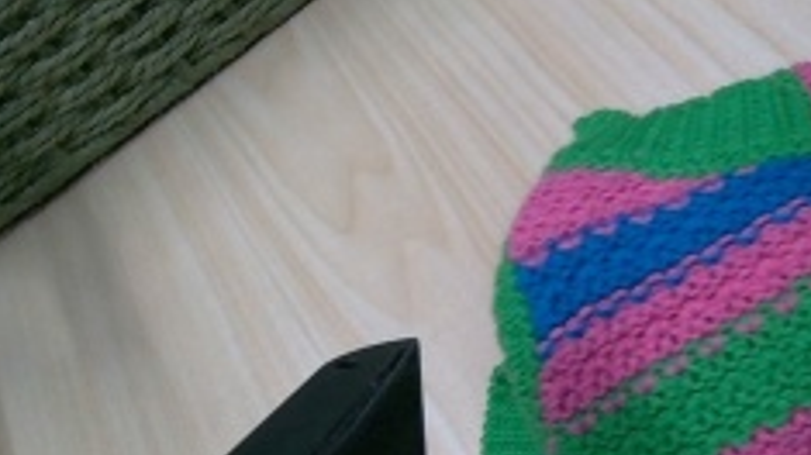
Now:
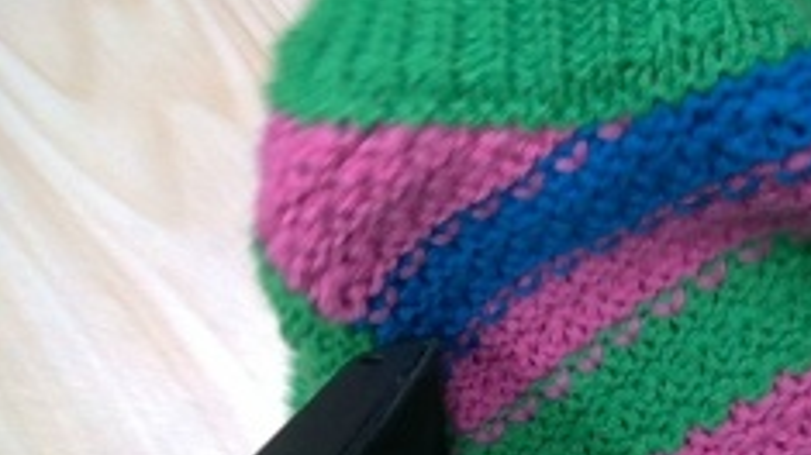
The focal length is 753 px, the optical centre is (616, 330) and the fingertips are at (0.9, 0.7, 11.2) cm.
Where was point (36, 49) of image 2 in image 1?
[322, 204]
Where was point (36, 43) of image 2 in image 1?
[322, 200]
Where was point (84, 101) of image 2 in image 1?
[350, 238]
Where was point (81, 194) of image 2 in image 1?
[344, 299]
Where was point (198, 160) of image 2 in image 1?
[422, 276]
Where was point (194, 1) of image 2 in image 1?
[426, 172]
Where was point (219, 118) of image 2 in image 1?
[437, 250]
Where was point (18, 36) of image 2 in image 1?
[311, 195]
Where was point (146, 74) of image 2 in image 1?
[391, 220]
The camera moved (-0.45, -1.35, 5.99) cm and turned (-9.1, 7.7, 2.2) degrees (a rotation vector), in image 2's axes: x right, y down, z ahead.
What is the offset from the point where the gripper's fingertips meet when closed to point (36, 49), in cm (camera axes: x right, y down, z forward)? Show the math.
Match in image 1: (322, 204)
Lens distortion: small
Without the rotation = (322, 204) rotated by (9.1, -7.7, -2.2) degrees = (175, 78)
Parallax in x = 175 - 36 = 139 px
Pixels from centre = 175 - 616 = -441 px
Depth = (focal length * move right - pixels from centre * move ahead) / parallax = (753 * (-0.45) - (-441) * 5.99) / 139 = (-338.85 - (-2641.59)) / 139 = 2302.74 / 139 = 16.6 cm
Right of the camera: about -13.0 cm
Down from the camera: about -6.2 cm
From the fingertips = (right, down, depth) - fingertips = (-13.0, -6.2, 16.6) - (0.9, 0.7, 11.2) = (-13.9, -6.9, 5.4) cm
Would the fingertips close on that exact spot? no
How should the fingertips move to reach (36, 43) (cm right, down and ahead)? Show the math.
Match in image 1: (322, 200)
Lens distortion: small
Without the rotation = (322, 200) rotated by (9.1, -7.7, -2.2) degrees = (174, 74)
Parallax in x = 174 - 36 = 138 px
Pixels from centre = 174 - 616 = -442 px
Depth = (focal length * move right - pixels from centre * move ahead) / parallax = (753 * (-0.45) - (-442) * 5.99) / 138 = (-338.85 - (-2647.58)) / 138 = 2308.73 / 138 = 16.7 cm
Right of the camera: about -13.0 cm
Down from the camera: about -6.5 cm
From the fingertips = (right, down, depth) - fingertips = (-13.0, -6.5, 16.7) - (0.9, 0.7, 11.2) = (-13.9, -7.2, 5.5) cm
Would the fingertips close on that exact spot? no
